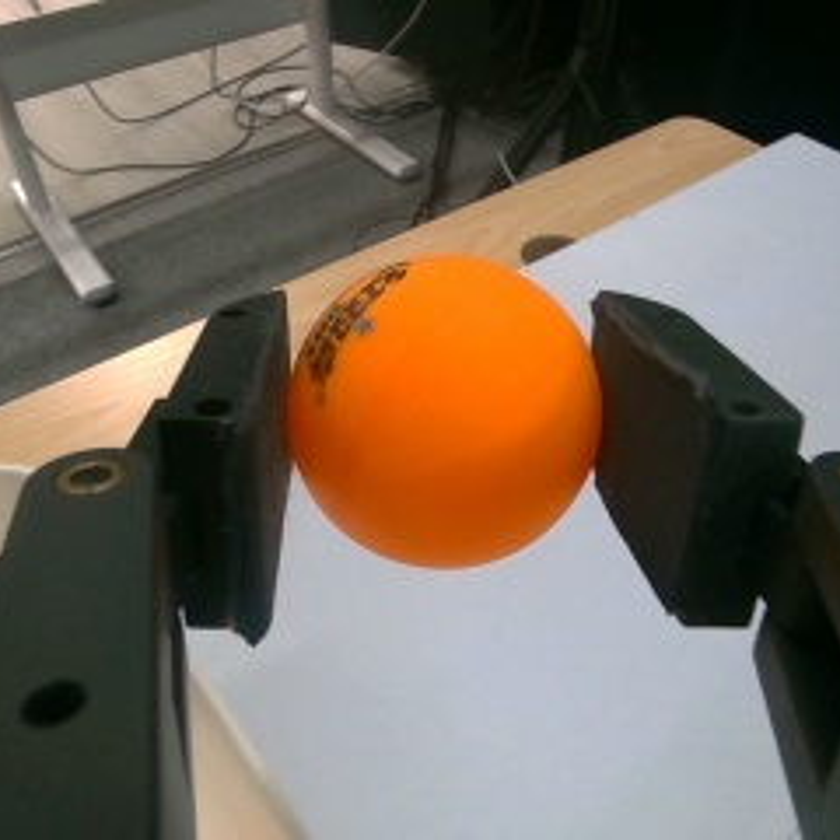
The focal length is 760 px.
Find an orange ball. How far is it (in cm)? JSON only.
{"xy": [446, 407], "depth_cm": 9.9}
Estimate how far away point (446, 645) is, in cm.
31.4
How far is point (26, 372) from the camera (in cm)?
140.0
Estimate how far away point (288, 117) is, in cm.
210.8
